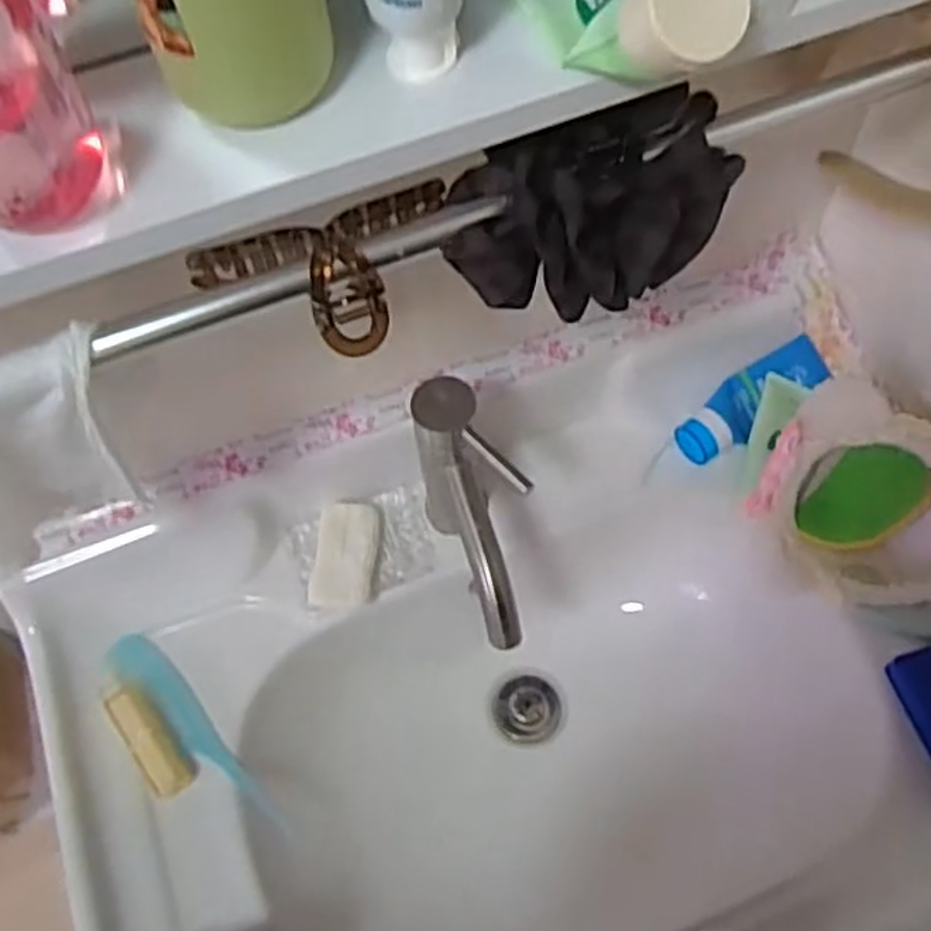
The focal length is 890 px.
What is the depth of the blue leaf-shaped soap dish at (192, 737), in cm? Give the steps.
Edges: (114, 643), (286, 827)
True size ≈ 19.4 cm
Size in pixels = √((286 − 114)² + (827 − 643)²) = 252 px
Depth = focal length × true size / size in pixels = 890 × 19.4 / 252 = 68.5 cm
